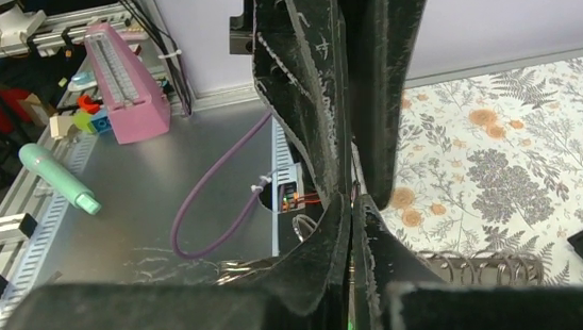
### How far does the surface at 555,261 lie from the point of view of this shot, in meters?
approx. 0.520 m

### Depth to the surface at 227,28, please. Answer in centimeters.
approx. 85.4 cm

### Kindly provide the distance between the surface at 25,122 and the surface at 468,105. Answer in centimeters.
approx. 222.0 cm

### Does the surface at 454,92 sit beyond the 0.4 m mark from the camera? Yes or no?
yes

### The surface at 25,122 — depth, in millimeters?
approx. 2343 mm

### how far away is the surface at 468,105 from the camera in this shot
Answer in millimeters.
approx. 756 mm

